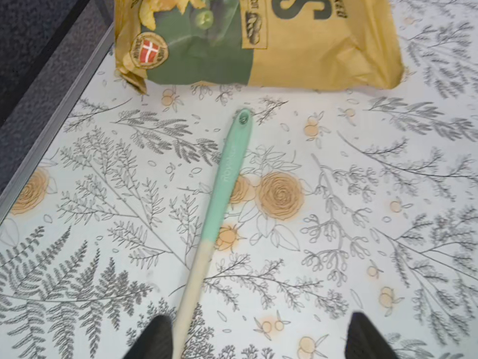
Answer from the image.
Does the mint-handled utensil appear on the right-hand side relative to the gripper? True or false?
false
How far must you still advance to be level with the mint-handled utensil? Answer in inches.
Along where the gripper points, the separation between its tips and the mint-handled utensil is 7.9 inches.
